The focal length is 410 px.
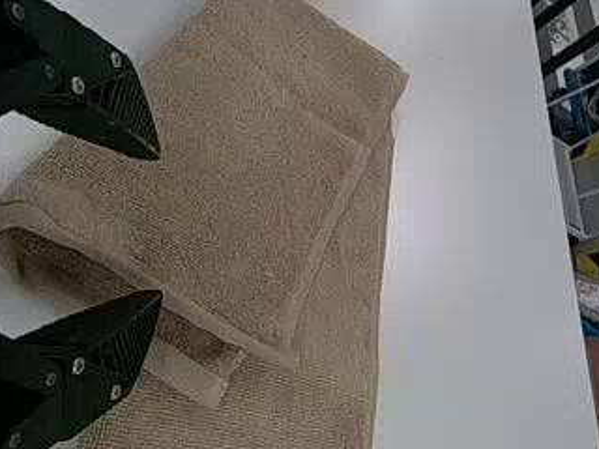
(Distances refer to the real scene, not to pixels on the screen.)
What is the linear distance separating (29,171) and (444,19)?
0.480 meters

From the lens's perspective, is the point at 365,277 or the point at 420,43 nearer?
the point at 365,277

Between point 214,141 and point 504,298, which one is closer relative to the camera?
point 214,141

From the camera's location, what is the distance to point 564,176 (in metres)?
2.035

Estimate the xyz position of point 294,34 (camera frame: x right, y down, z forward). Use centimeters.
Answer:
(-0.4, -15.7, 33.4)

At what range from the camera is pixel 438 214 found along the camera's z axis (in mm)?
370

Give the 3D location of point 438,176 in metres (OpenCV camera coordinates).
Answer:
(0.134, -0.046, 0.387)

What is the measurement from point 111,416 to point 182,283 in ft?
0.237

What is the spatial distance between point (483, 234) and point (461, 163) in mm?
76

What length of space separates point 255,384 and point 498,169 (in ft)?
1.161

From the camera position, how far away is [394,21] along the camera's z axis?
439 millimetres

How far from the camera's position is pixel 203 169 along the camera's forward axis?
257 mm

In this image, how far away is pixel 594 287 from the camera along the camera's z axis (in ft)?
5.755

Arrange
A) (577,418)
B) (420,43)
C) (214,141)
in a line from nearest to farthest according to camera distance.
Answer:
(214,141) < (577,418) < (420,43)

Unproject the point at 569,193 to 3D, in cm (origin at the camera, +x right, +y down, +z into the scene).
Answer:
(136.5, -15.6, 200.7)

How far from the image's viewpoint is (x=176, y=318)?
0.227 m

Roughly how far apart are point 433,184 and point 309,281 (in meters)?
0.181

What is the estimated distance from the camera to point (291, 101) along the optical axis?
0.309 m

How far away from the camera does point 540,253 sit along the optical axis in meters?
0.424

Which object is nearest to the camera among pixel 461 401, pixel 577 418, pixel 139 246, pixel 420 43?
pixel 139 246

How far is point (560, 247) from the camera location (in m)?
0.447

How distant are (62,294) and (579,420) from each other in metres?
0.438
